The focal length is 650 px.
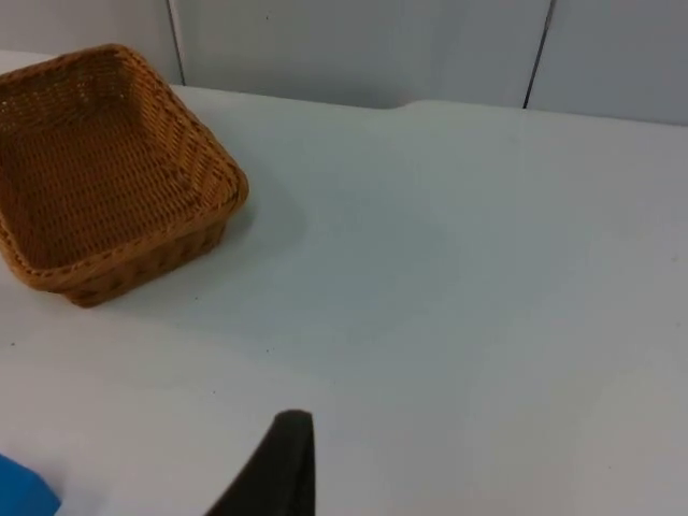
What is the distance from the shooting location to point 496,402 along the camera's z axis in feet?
1.636

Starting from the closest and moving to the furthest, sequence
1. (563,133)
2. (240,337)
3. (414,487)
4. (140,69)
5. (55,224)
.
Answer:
1. (414,487)
2. (240,337)
3. (55,224)
4. (140,69)
5. (563,133)

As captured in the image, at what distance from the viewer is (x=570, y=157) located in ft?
2.245

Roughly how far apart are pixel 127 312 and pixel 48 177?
184mm

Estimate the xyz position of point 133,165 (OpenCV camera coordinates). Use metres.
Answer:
(-0.206, -0.110, 0.648)

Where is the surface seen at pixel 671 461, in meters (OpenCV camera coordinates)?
(0.234, 0.132, 0.471)

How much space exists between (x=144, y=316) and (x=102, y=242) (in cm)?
8.8

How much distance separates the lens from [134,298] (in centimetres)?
55.7

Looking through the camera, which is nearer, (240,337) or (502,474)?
(502,474)

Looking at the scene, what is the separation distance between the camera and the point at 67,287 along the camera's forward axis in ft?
1.622

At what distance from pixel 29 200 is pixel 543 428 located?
492mm

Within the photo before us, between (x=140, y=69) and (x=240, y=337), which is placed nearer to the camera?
(x=240, y=337)

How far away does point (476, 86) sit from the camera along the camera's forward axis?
0.723 meters

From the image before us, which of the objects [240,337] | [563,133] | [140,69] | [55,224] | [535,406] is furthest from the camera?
[563,133]

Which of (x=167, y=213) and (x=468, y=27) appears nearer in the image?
(x=167, y=213)

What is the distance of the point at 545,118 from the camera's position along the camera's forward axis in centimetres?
72.5

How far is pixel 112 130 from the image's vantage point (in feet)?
2.238

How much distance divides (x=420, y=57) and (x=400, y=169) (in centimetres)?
13.4

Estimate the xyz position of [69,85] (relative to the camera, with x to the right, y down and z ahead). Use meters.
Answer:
(-0.280, -0.196, 0.677)

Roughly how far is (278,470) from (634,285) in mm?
549

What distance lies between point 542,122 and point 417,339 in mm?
329

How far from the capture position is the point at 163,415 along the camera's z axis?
0.488 m

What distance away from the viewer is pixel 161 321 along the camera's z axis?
54.2 cm
